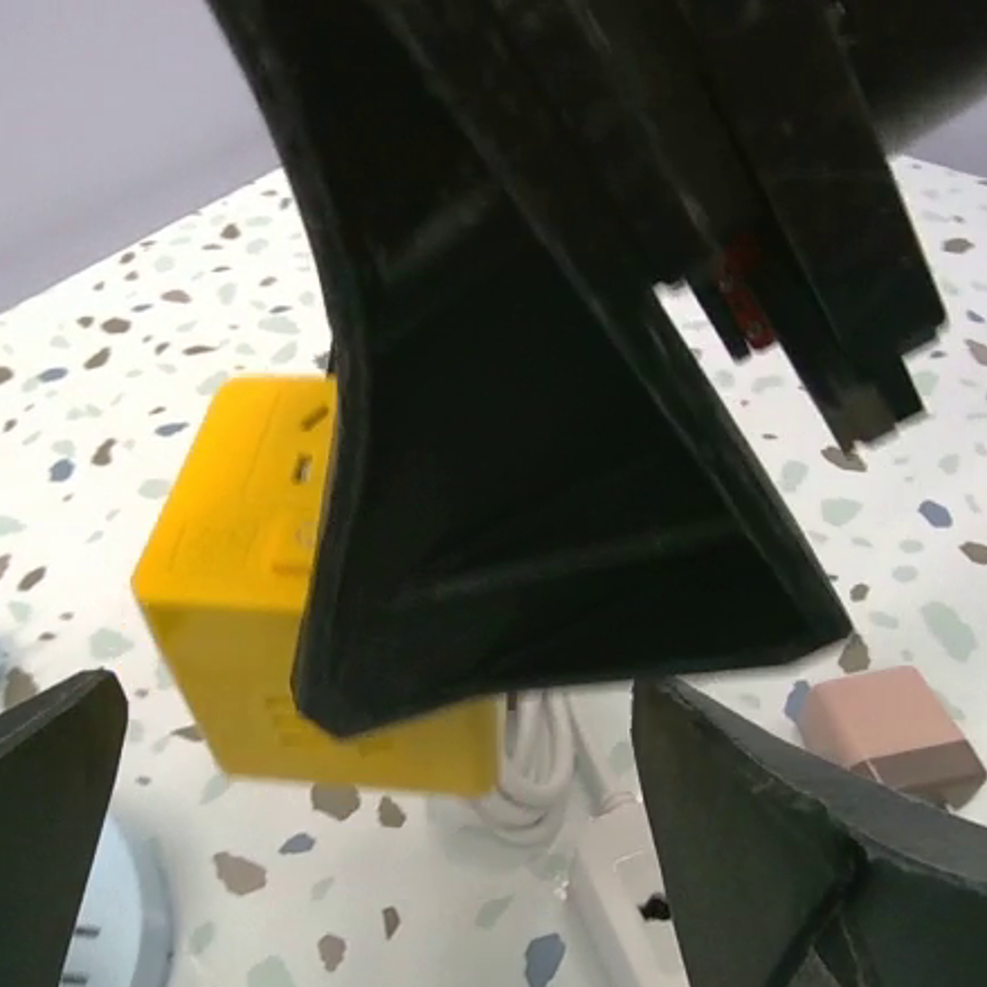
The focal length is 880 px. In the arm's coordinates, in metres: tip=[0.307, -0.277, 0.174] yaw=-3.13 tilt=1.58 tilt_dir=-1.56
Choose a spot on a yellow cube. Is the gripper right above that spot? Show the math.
Yellow cube: pixel (221, 578)
Where the gripper would land: (446, 984)
Gap right in the picture: about -0.022 m
Gap up in the picture: about 0.007 m
Picture right, in the arm's axes = (cos(yaw), sin(yaw)) = (cos(-3.13), sin(-3.13)) = (-1.000, -0.012)
Picture up, in the arm's axes = (-sin(yaw), cos(yaw)) = (0.012, -1.000)
Move = gap right * picture right + gap up * picture up = -0.022 * (-1.000, -0.012) + 0.007 * (0.012, -1.000) = (0.022, -0.007) m
New position = tip + move = (0.307, -0.277) + (0.022, -0.007) = (0.329, -0.284) m
Length of the move = sqrt(0.022^2 + (-0.007)^2) = 0.023 m
Lined up (within 0.02 m)? 0.023 >= 0.02, so no
